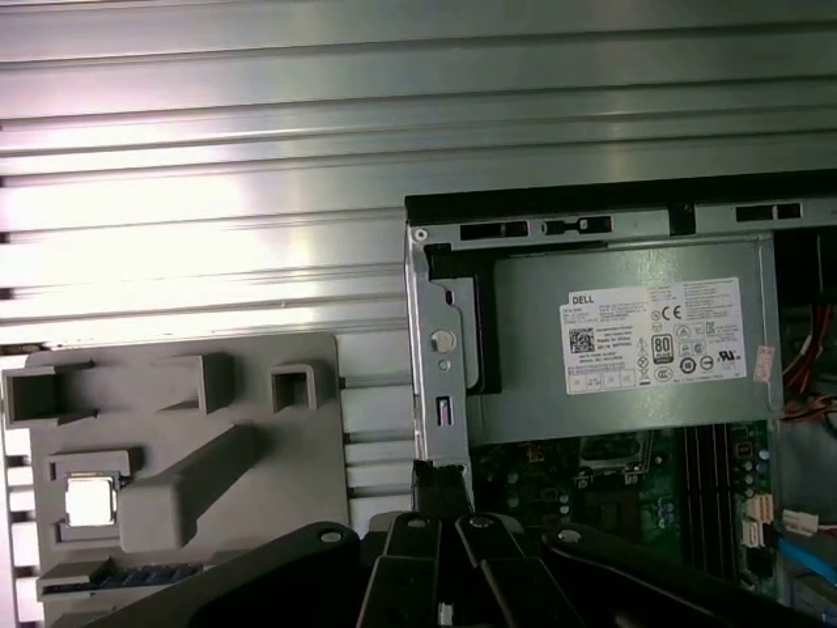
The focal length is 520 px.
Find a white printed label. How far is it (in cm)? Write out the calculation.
Location: (637, 336)
Edge pixels: (564, 344), (741, 327)
Size in pixels = √((741 - 564)² + (344 - 327)²) = 178 px
Real size ≈ 7.6 cm
Distance from the camera = focal length · real size / size in pixels = 520 · 7.6 / 178 = 22.2 cm
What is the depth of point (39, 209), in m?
0.365
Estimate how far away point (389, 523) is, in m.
0.119
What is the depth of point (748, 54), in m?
0.372
